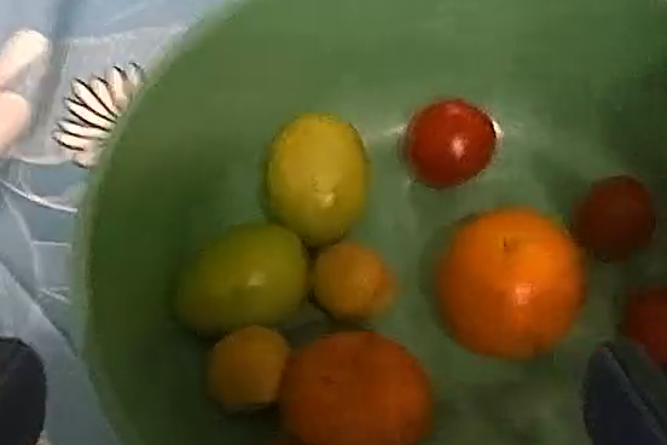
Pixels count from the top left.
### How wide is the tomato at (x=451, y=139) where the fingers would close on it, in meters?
roughly 0.033 m

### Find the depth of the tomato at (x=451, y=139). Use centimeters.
roughly 25.4 cm

